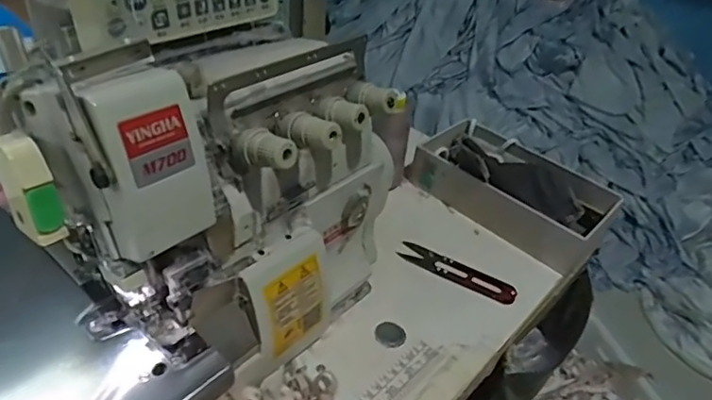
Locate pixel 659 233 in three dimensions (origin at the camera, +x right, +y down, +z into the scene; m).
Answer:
(0.985, 0.109, 1.774)

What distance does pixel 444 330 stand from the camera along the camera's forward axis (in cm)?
47.6

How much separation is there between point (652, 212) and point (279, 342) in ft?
5.78

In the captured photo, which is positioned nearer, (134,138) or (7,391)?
(134,138)

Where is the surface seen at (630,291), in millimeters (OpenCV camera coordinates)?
(844, 283, 1682)

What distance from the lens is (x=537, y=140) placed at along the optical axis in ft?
6.45

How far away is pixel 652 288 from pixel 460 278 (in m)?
1.41

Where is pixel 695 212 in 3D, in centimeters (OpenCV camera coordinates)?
(109.5, 4.1, 176.4)

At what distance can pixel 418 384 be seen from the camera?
433mm

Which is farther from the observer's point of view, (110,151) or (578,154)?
(578,154)

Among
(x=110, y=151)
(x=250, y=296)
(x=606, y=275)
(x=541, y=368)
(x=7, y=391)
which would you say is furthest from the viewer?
(x=606, y=275)

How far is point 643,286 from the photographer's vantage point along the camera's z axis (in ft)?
5.51

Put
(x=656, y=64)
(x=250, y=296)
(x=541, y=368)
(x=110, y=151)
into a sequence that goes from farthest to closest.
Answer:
(x=656, y=64) → (x=541, y=368) → (x=250, y=296) → (x=110, y=151)

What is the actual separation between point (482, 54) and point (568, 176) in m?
1.42

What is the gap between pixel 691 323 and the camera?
160.3 centimetres

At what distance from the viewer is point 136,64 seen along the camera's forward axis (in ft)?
0.92

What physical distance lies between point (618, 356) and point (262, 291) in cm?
92.8

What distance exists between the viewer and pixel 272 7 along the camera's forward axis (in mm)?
409

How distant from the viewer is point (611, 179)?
6.195ft

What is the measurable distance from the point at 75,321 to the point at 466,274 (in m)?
0.35

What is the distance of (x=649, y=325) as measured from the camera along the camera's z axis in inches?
62.55

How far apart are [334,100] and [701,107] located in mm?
2010

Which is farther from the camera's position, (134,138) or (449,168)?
(449,168)
